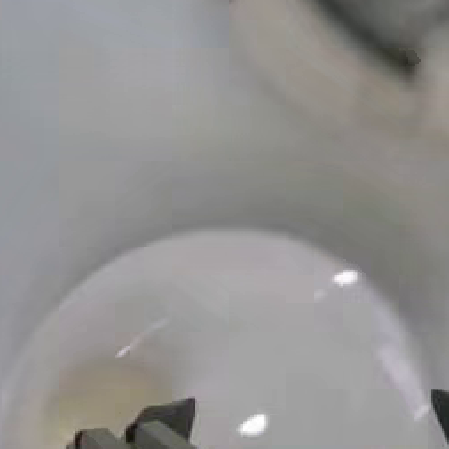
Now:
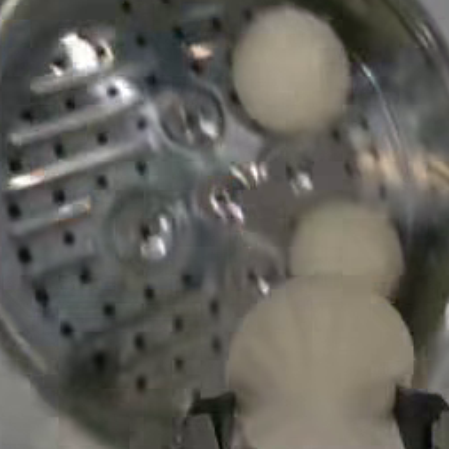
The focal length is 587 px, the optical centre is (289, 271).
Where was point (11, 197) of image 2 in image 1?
out of view
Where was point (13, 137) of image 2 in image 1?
out of view
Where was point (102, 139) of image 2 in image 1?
out of view
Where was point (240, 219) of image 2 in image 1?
out of view
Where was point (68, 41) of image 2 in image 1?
out of view
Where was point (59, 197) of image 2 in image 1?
out of view
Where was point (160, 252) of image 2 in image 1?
out of view
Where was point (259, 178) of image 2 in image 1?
out of view
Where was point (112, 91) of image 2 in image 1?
out of view
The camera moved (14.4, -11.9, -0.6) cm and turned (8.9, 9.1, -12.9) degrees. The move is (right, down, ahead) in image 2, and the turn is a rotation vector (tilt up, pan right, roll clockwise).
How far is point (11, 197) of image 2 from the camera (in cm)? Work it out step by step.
Match in image 1: out of view, so can't triangulate
Estimated depth ~ 31.5 cm
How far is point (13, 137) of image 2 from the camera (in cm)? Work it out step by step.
Match in image 1: out of view, so can't triangulate
Estimated depth ~ 31.6 cm
